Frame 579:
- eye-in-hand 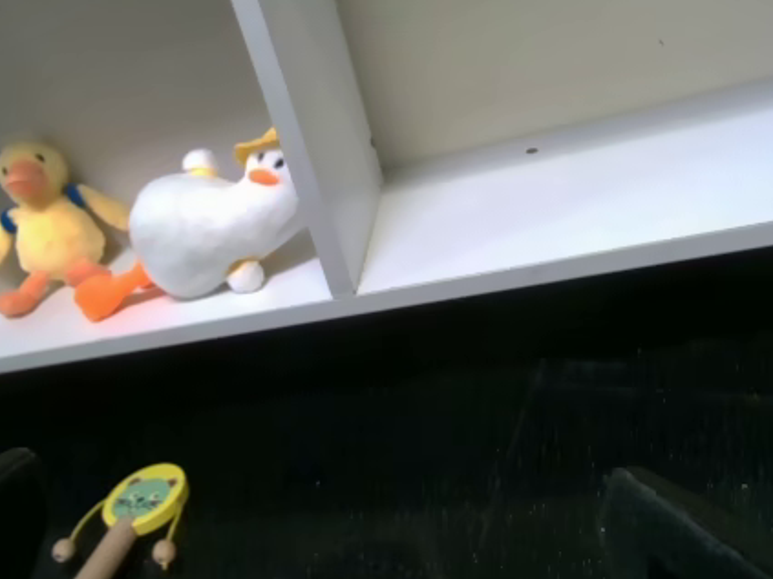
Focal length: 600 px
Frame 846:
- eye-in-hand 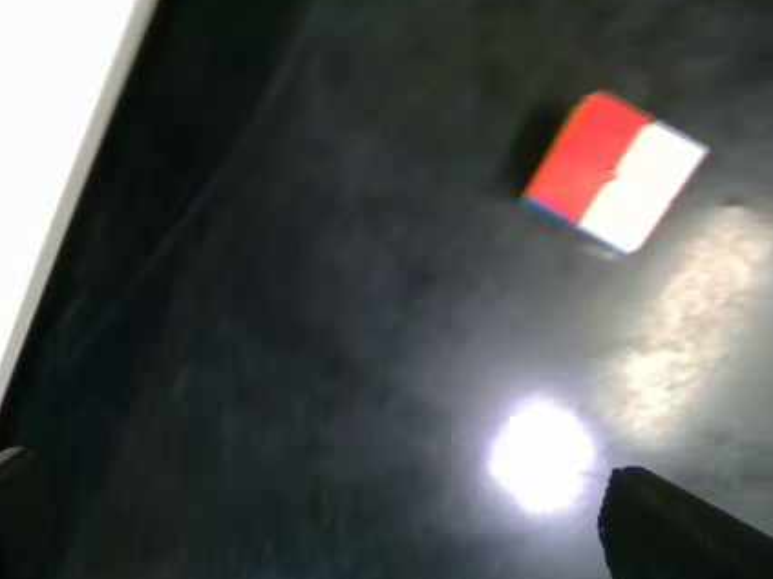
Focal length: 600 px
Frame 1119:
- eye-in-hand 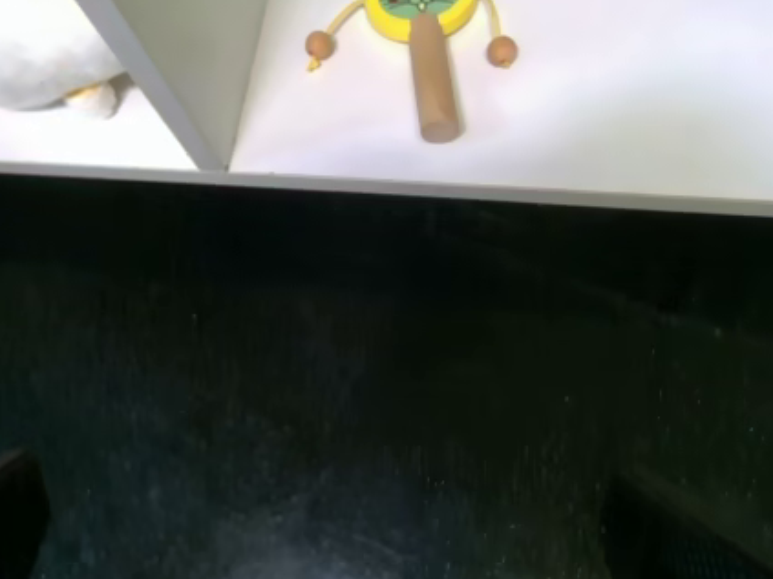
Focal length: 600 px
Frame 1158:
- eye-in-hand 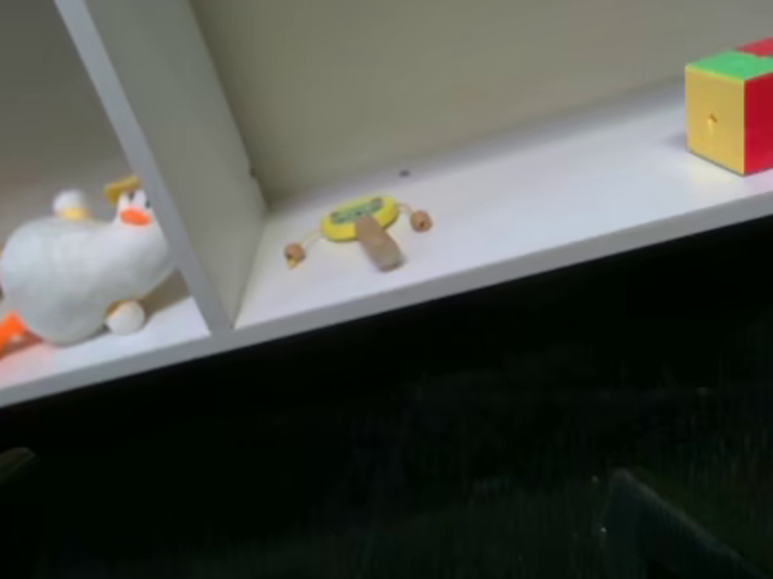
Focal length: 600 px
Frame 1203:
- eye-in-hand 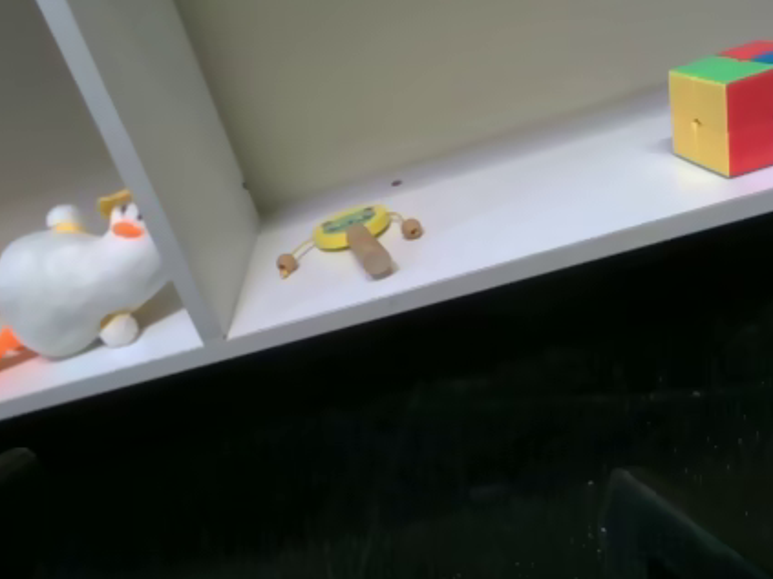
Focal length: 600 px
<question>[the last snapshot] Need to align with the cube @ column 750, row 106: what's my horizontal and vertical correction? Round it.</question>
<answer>Pointing the fingers straight at the cube @ column 750, row 106 calls for a shift of 20 centimetres to the right and 1 centimetre up.</answer>
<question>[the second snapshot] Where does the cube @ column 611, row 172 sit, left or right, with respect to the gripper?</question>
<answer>Aligning the TCP with the cube @ column 611, row 172 requires a shift to the right.</answer>
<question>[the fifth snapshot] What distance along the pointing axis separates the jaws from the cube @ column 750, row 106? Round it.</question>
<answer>The along-axis distance from the fingertips to the cube @ column 750, row 106 works out to 22 centimetres.</answer>
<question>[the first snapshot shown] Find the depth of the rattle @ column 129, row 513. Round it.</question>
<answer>The z-distance from the camera to the rattle @ column 129, row 513 is 34 centimetres.</answer>
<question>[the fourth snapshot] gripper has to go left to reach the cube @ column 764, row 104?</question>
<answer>no</answer>
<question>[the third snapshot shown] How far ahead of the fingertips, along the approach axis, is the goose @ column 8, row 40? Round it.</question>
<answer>The forward offset of the goose @ column 8, row 40 from the gripper's fingertips along the gripper's pointing direction is 18 centimetres.</answer>
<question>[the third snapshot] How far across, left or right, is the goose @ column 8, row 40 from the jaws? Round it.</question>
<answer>Measured sideways from the fingers, the position of the goose @ column 8, row 40 is 13 centimetres to the left.</answer>
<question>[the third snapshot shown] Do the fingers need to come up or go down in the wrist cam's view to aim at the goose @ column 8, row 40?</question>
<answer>To point straight at the goose @ column 8, row 40, the robot's hand shifts in its camera picture up.</answer>
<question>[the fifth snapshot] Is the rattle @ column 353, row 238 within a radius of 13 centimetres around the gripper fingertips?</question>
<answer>no</answer>
